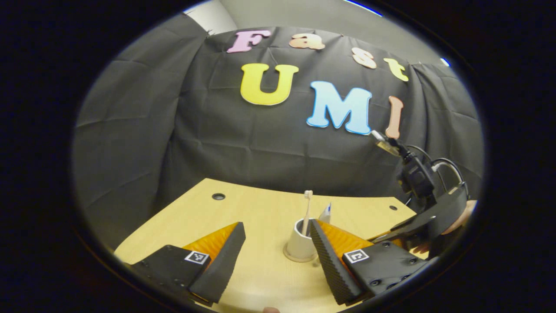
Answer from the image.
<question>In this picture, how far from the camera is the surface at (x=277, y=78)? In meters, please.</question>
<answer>0.771 meters</answer>
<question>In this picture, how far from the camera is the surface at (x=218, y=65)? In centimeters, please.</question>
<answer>74.5 centimeters</answer>
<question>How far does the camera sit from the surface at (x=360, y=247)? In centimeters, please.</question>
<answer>7.2 centimeters</answer>
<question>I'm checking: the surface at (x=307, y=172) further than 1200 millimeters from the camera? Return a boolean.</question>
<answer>False</answer>
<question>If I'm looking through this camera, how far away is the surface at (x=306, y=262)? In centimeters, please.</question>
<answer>28.5 centimeters</answer>
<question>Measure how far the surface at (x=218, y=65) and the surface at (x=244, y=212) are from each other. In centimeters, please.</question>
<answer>111.6 centimeters</answer>
